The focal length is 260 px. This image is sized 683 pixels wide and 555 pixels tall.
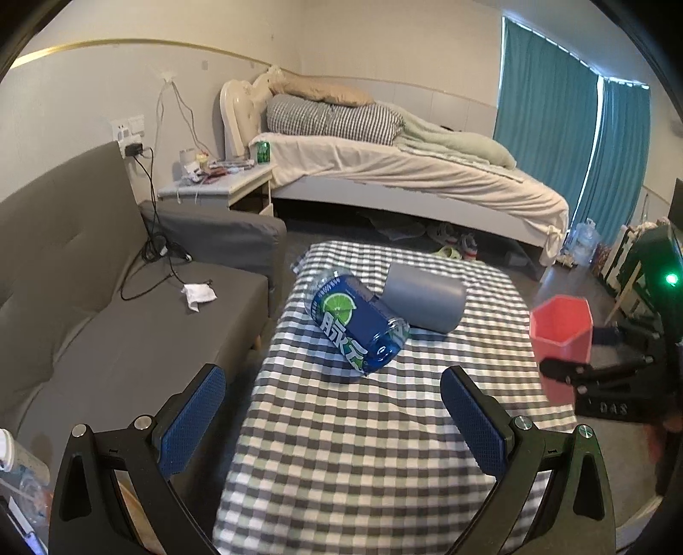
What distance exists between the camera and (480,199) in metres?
1.187

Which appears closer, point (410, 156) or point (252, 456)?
point (252, 456)

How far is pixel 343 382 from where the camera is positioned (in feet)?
0.849

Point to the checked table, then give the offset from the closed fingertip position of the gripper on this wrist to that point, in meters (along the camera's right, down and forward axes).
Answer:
(342, 447), offset (0.010, 0.102, 0.072)

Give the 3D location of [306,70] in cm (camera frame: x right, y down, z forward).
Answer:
(-26.2, -229.1, 197.9)

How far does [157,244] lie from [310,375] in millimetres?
805

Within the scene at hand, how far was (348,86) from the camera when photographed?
2.045 m

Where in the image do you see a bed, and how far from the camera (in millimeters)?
(405, 180), 1240 millimeters

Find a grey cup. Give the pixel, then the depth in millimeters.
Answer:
(425, 297), 291 millimeters

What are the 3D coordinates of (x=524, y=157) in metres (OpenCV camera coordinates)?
(2.198, -1.538, 2.097)

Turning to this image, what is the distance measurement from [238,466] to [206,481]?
0.370m

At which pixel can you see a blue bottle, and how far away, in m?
(355, 323), 0.245 m

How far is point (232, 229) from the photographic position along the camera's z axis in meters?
0.704

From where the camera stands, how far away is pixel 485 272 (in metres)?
0.452

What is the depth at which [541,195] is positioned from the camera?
1076mm

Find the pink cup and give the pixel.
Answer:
(562, 328)

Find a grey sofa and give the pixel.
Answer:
(106, 332)

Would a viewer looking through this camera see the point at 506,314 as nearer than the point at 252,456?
No

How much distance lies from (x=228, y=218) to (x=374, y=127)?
1.059 metres

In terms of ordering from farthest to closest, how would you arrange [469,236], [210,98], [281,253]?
1. [469,236]
2. [210,98]
3. [281,253]

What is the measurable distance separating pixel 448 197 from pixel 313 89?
1117mm

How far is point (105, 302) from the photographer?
0.575 meters

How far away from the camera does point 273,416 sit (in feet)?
0.729
